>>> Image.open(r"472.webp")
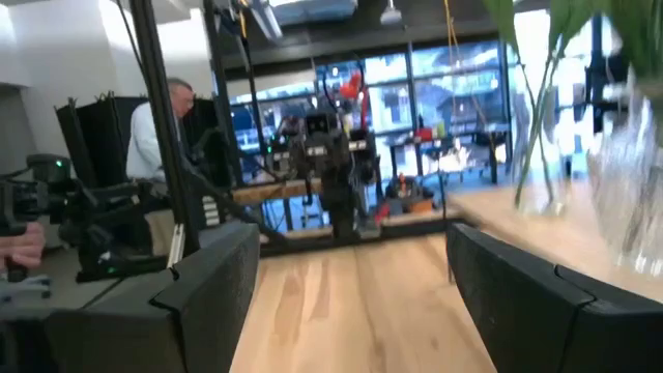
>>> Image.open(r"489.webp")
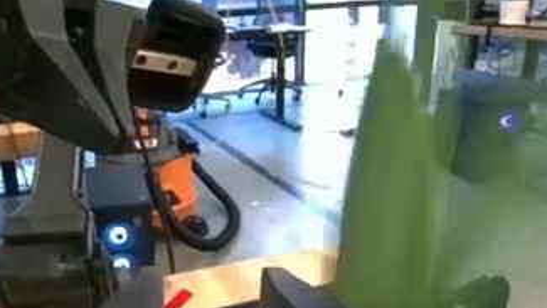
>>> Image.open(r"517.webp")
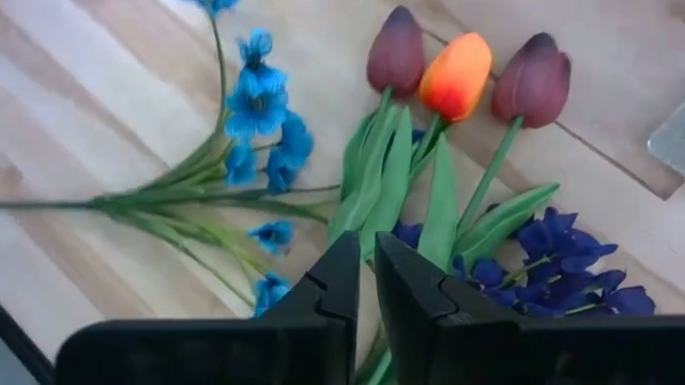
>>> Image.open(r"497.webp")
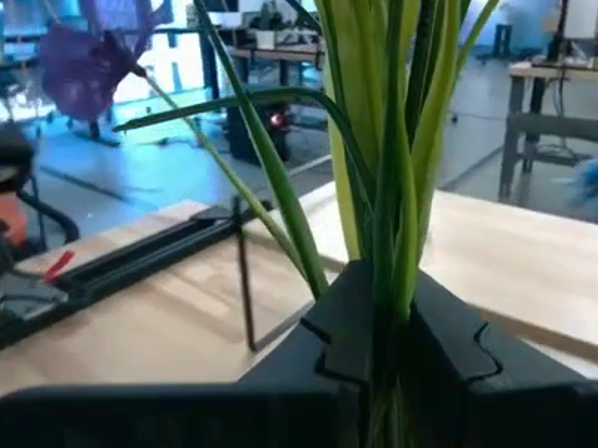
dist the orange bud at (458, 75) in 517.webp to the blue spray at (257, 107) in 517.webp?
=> 0.11 metres.
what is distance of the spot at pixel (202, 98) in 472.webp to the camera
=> 3.88 metres.
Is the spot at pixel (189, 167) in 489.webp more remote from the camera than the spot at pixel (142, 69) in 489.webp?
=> Yes.
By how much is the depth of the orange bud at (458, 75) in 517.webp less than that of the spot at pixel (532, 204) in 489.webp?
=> 2.76 metres.
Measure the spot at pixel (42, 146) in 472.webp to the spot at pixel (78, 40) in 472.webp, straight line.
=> 1.26 metres.
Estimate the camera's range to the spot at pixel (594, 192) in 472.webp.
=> 0.24 metres.
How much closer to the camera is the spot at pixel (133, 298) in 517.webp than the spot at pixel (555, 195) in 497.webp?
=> 2.80 metres.
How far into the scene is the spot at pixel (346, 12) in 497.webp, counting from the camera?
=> 0.09 metres.
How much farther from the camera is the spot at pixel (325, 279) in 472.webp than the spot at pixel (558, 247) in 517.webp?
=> 0.46 metres.
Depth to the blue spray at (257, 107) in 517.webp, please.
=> 0.20 metres.
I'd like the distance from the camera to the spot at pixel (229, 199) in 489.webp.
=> 2.79 metres.
